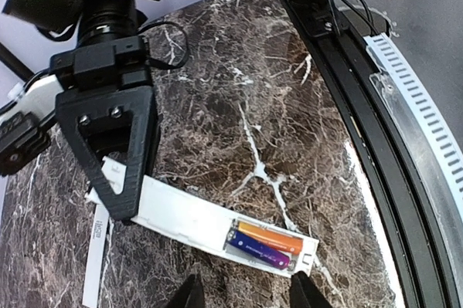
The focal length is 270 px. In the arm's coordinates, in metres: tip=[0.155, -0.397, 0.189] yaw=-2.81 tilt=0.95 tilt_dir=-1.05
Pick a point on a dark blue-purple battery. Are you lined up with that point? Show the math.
Dark blue-purple battery: pixel (279, 260)
Spot straight below the gripper: (291, 278)
Offset right in the picture: about 0.005 m (measured in the arm's xy plane; from this camera angle, the point appears left of the landing spot)
Offset up in the picture: about 0.013 m
Picture right, in the arm's axes = (cos(yaw), sin(yaw)) = (cos(-2.81), sin(-2.81)) = (-0.946, -0.326)
Picture up, in the arm's axes = (-sin(yaw), cos(yaw)) = (0.326, -0.946)
Move = offset right * picture right + offset up * picture up = 0.005 * (-0.946, -0.326) + 0.013 * (0.326, -0.946) = (0.000, -0.014) m
Goal = tip + move = (0.155, -0.397) + (0.000, -0.014) = (0.155, -0.411) m
Distance to move = sqrt(0.000^2 + (-0.014)^2) = 0.014 m
Lined up (within 0.02 m)? 0.014 < 0.02, so yes
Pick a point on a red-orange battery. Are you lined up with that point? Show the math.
Red-orange battery: pixel (286, 243)
Spot straight below the gripper: (291, 278)
Offset right in the picture: about 0.009 m
Offset up in the picture: about 0.023 m
Picture right, in the arm's axes = (cos(yaw), sin(yaw)) = (cos(-2.81), sin(-2.81)) = (-0.946, -0.326)
Picture up, in the arm's axes = (-sin(yaw), cos(yaw)) = (0.326, -0.946)
Move = offset right * picture right + offset up * picture up = 0.009 * (-0.946, -0.326) + 0.023 * (0.326, -0.946) = (-0.001, -0.025) m
Goal = tip + move = (0.155, -0.397) + (-0.001, -0.025) = (0.154, -0.422) m
Distance to move = sqrt((-0.001)^2 + (-0.025)^2) = 0.025 m
Lined up (within 0.02 m)? 0.025 >= 0.02, so no
